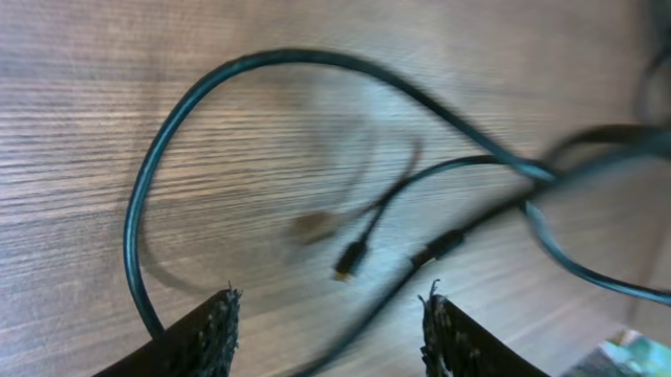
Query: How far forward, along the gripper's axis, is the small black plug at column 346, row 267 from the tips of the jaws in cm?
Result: 10.8 cm.
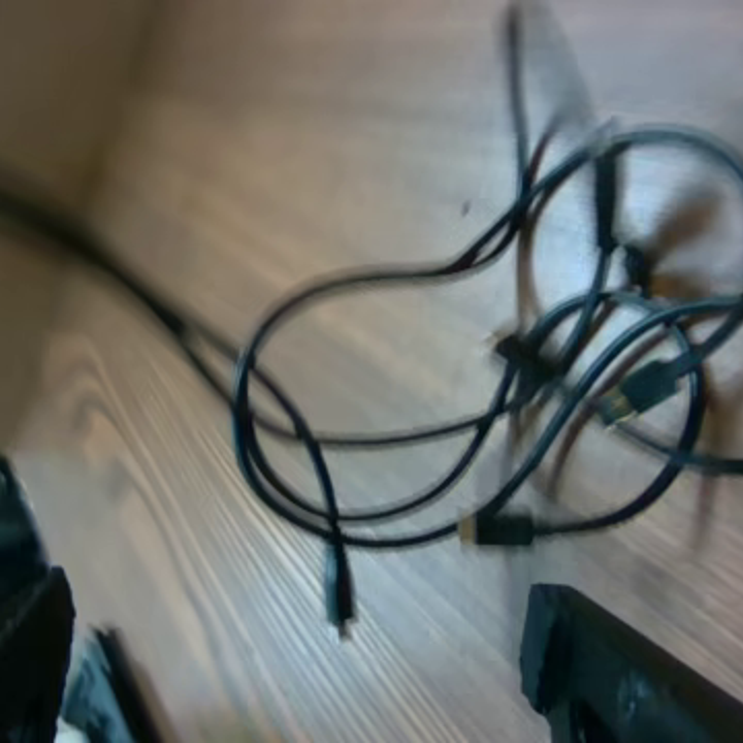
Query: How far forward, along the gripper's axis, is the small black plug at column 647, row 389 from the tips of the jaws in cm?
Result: 17.9 cm.
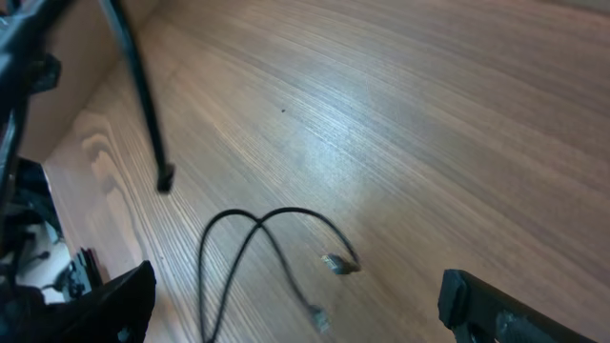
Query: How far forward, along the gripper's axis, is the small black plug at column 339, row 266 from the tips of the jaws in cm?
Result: 21.8 cm.
